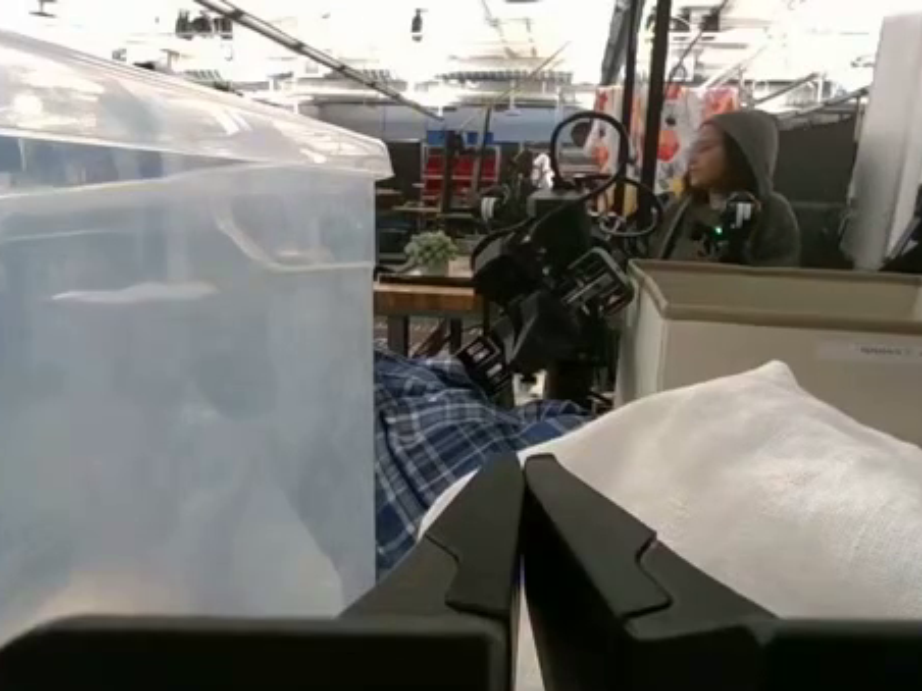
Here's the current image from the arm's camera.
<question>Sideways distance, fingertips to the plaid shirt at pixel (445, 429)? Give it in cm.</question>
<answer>Left 2.6 centimetres</answer>
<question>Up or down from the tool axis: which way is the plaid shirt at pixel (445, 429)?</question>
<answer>Down</answer>
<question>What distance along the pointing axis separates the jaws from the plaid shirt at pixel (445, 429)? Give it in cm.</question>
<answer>35.8 centimetres</answer>
